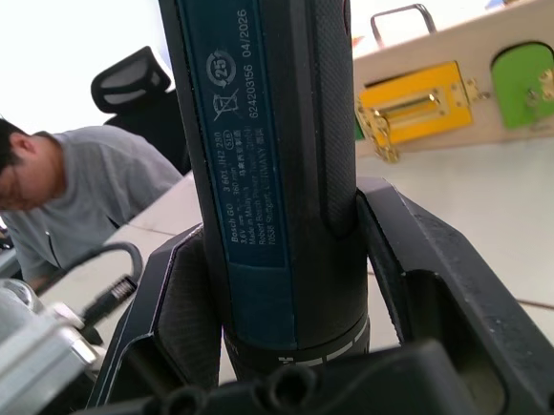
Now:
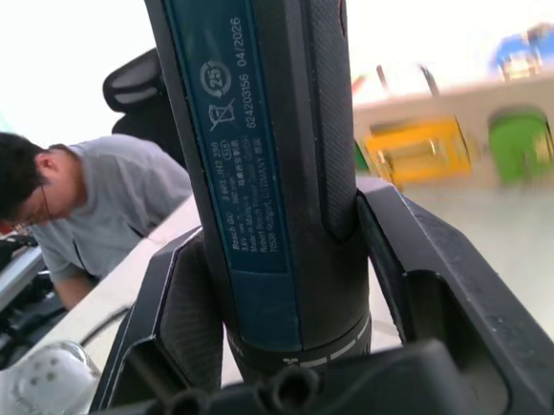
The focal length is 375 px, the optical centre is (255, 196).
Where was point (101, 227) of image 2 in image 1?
[80, 220]
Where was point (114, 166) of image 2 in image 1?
[97, 154]
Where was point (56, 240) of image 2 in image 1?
[31, 234]
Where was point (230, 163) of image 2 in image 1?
moved
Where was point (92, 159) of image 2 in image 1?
[74, 147]
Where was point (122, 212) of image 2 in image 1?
[103, 204]
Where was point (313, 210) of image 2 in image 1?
on the gripper
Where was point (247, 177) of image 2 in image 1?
moved
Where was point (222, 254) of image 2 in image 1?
on the gripper
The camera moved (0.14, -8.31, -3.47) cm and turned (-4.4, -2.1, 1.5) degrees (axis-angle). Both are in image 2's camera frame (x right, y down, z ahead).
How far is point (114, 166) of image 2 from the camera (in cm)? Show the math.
Match in image 1: (97, 154)
Lens distortion: small
With the camera's turn undone = (97, 154) rotated by (4.4, 2.1, -1.5) degrees = (110, 129)
Parallax in y = 129 − 166 = -37 px
Pixels from centre = 129 − 196 = -67 px
Depth = (focal length × move down − pixels from centre × move ahead) ÷ parallax = (375 × (-8.31) − (-67) × (-3.47)) ÷ (-37) = (-3116.25 − 232.49) ÷ (-37) = -3348.74 ÷ (-37) = 90.5 cm
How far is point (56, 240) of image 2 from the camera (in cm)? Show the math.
Match in image 1: (31, 234)
Lens distortion: small
With the camera's turn undone = (31, 234) rotated by (4.4, 2.1, -1.5) degrees = (51, 210)
Parallax in y = 210 − 240 = -30 px
Pixels from centre = 210 − 196 = 14 px
Depth = (focal length × move down − pixels from centre × move ahead) ÷ parallax = (375 × (-8.31) − 14 × (-3.47)) ÷ (-30) = (-3116.25 − (-48.58)) ÷ (-30) = -3067.67 ÷ (-30) = 102.3 cm
